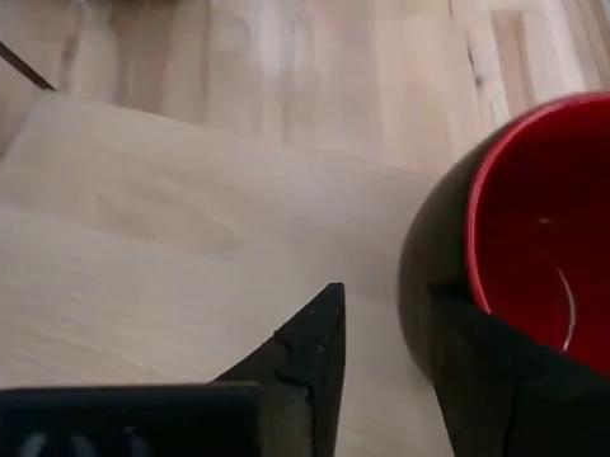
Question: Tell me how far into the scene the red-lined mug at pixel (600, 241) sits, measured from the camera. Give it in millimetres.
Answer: 136 millimetres.

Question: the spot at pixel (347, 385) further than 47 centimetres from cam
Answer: No.

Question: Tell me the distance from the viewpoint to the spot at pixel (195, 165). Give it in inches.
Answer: 9.2 inches.

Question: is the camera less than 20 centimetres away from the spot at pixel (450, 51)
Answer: No.

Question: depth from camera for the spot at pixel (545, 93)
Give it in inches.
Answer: 10.6 inches.

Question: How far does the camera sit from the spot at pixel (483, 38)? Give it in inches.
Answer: 11.5 inches.

